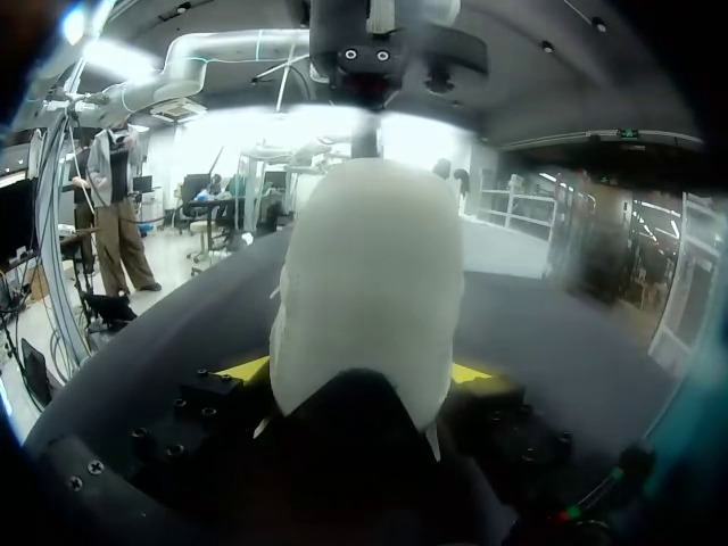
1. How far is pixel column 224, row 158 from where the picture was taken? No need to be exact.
376 centimeters
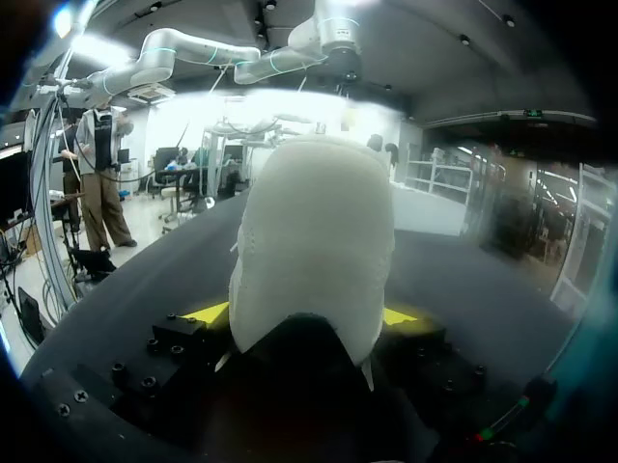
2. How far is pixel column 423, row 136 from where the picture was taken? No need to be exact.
417 centimeters
